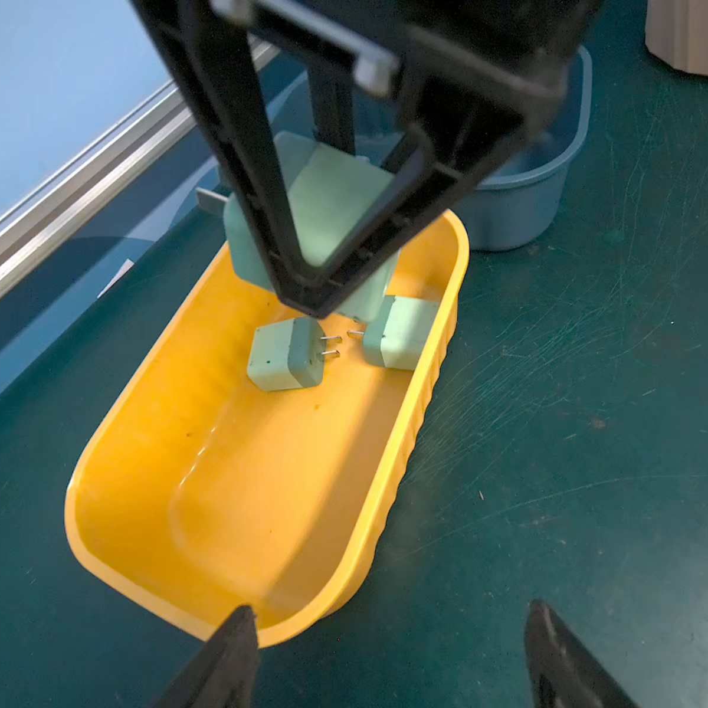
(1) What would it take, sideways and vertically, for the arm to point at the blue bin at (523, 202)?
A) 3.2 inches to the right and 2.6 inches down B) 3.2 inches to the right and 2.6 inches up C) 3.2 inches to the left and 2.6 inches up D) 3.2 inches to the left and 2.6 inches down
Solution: B) 3.2 inches to the right and 2.6 inches up
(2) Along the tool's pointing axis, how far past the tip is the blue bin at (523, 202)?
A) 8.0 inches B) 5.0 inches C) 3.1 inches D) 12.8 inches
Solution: A) 8.0 inches
